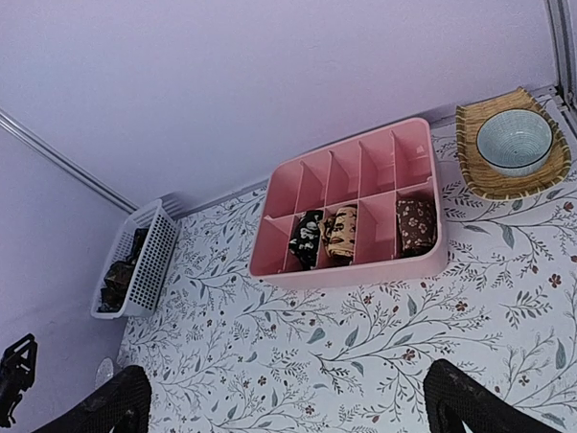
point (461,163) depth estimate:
425 millimeters
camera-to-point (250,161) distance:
746 millimeters
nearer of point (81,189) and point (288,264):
point (288,264)
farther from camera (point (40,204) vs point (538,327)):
point (40,204)
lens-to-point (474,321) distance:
343 millimeters
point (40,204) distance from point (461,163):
1033 millimeters
